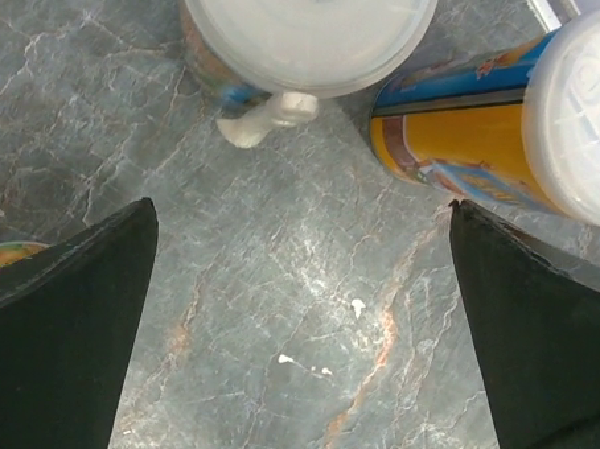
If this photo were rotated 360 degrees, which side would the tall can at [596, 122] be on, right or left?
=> right
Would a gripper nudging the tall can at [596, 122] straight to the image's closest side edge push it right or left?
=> right
